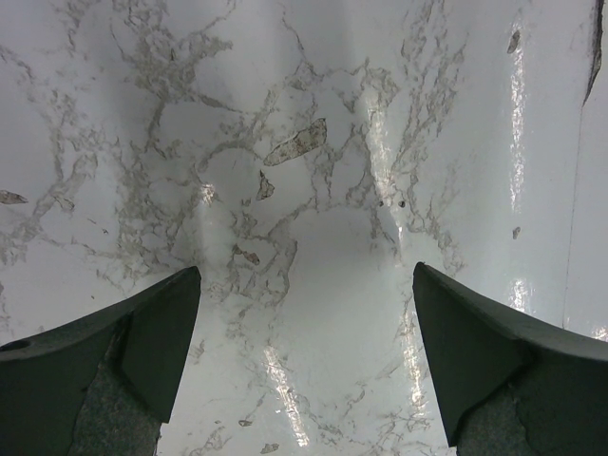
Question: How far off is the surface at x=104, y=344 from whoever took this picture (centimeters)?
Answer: 8.0

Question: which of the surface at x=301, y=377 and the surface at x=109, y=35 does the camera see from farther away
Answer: surface at x=301, y=377

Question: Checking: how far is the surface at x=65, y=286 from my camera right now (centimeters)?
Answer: 15.0

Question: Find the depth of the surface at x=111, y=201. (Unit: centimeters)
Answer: 13.9

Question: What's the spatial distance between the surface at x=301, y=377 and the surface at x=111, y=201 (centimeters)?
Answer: 11.9

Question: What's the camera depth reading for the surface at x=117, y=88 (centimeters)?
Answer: 12.4

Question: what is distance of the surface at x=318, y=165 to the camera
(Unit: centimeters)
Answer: 14.3

